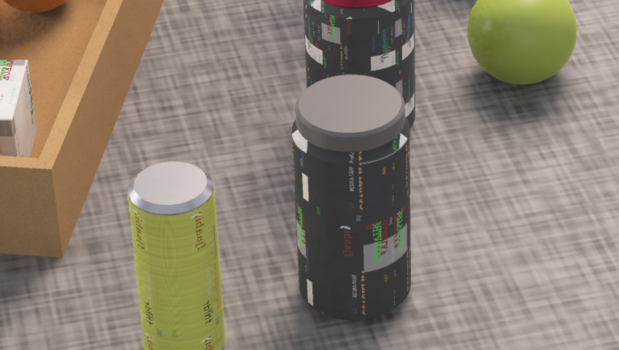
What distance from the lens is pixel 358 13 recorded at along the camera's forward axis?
1524 millimetres

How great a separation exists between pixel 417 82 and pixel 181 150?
0.636 feet

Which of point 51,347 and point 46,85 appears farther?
point 46,85

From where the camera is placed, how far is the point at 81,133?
1533 millimetres

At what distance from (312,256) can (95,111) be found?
241 mm

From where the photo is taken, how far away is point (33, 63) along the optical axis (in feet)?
5.57

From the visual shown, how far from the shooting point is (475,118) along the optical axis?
1623 millimetres

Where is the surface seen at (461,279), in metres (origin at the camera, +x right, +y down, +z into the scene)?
(0.102, 0.070, 1.470)

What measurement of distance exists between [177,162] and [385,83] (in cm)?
14.3

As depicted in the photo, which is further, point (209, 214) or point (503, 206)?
point (503, 206)

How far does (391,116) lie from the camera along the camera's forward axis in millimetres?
1363

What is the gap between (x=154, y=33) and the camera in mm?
1732

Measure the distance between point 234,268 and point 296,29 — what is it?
0.30 metres

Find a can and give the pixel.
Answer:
(177,257)

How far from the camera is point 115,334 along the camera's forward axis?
4.713ft

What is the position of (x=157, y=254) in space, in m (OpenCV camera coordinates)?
(-0.093, 0.049, 1.344)

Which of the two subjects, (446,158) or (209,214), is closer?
(209,214)

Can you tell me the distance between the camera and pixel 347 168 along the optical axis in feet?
4.46
